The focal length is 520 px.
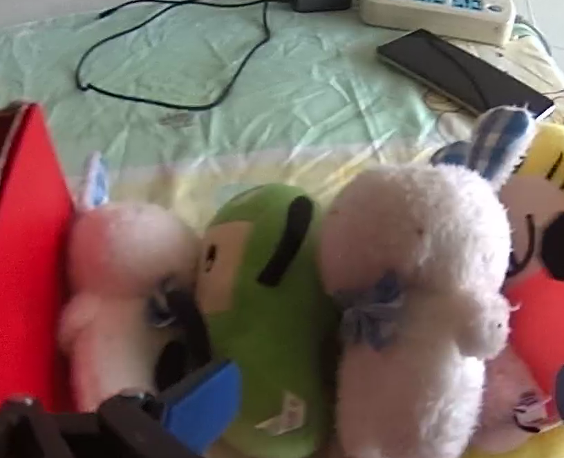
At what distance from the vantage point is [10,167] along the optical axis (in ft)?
0.639

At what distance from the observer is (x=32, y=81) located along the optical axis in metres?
0.478

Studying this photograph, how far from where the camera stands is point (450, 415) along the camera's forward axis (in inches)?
6.09

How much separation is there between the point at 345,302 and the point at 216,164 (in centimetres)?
20.6

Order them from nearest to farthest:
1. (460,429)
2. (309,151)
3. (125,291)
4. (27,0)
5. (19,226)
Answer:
1. (460,429)
2. (19,226)
3. (125,291)
4. (309,151)
5. (27,0)

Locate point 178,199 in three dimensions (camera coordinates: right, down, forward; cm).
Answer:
(-7.4, -2.0, 35.8)

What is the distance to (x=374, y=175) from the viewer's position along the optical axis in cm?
19.0

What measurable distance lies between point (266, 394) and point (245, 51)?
1.214 ft

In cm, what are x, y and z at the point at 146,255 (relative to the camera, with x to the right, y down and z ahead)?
(-6.4, 1.2, 23.6)

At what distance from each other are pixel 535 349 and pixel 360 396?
0.090 metres

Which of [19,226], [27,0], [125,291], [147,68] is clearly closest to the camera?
[19,226]

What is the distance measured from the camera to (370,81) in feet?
1.477

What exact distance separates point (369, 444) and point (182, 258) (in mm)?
125

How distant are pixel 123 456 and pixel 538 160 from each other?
0.221 metres

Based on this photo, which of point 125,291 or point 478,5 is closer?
point 125,291

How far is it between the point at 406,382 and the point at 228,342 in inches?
3.29

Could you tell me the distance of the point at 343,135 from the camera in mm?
399

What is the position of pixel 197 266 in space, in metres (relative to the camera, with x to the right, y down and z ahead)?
(-0.042, 0.018, 0.250)

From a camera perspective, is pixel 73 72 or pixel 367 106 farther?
pixel 73 72

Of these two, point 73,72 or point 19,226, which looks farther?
point 73,72

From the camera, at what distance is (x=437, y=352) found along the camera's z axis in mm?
160

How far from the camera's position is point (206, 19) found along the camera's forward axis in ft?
1.764

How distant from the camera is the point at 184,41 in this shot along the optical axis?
1.659ft
